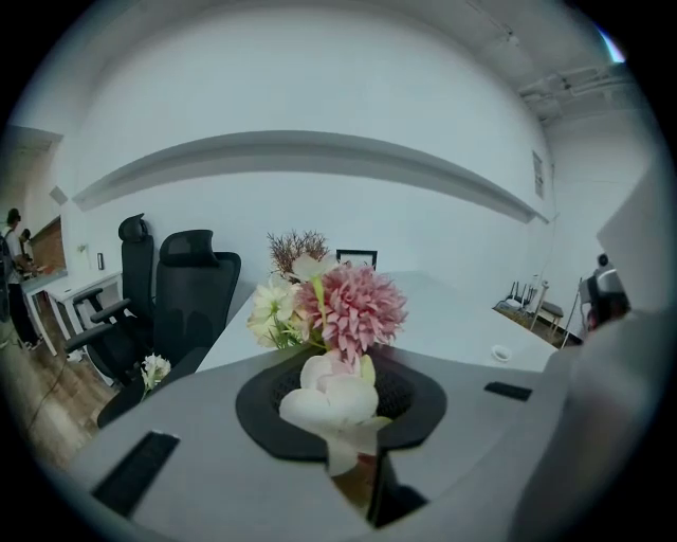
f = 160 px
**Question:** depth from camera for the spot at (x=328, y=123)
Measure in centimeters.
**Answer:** 58.7 centimeters.

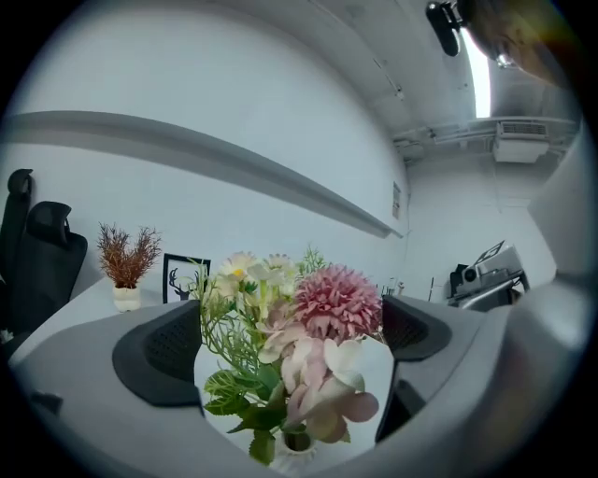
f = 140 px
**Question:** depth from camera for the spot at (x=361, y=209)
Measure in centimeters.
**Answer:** 127.9 centimeters.

